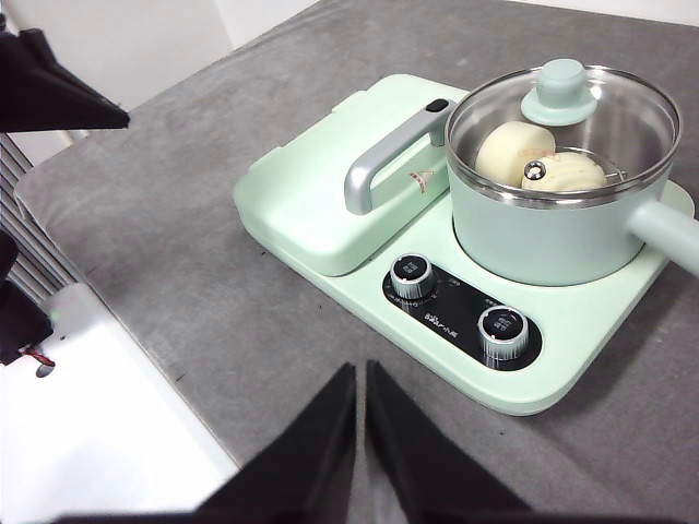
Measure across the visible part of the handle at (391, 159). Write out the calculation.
Actual size ≈ 13.3 cm
Endpoints: (345, 201), (455, 102)
Apparent size = √((455 − 345)² + (201 − 102)²) = 148 px
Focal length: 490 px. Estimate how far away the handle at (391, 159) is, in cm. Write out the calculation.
Distance from the camera = focal length × actual size / apparent size = 490 × 13.3 / 148 = 44.0 cm
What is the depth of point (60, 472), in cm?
41.2
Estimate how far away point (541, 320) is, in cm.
35.4
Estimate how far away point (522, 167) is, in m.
0.373
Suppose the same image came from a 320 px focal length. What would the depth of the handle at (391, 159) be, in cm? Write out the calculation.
Distance from the camera = focal length × actual size / apparent size = 320 × 13.3 / 148 = 28.8 cm
